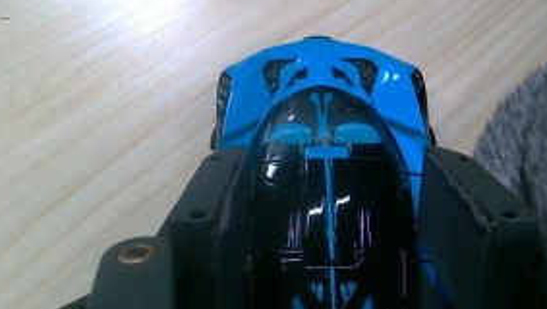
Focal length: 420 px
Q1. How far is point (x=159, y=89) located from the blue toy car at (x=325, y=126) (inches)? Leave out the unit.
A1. 3.3

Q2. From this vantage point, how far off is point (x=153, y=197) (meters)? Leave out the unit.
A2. 0.143

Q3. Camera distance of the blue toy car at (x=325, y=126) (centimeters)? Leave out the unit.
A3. 11.0

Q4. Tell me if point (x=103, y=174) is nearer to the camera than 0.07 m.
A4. no

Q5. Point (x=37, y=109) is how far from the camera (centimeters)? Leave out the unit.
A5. 16.5

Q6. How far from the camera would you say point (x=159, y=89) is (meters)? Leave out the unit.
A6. 0.167

